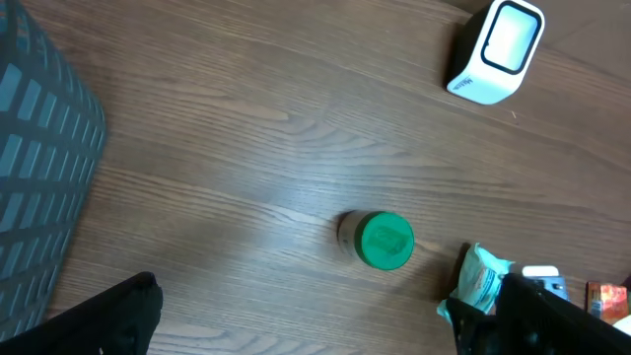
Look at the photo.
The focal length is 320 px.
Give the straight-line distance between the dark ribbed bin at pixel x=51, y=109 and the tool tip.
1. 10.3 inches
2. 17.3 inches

1

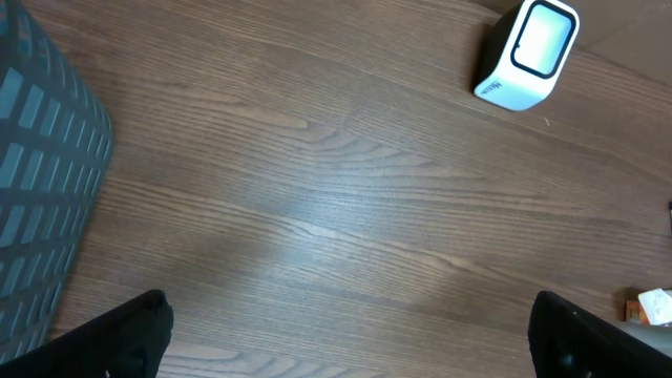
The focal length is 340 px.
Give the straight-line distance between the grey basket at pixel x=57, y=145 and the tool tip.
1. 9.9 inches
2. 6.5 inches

1

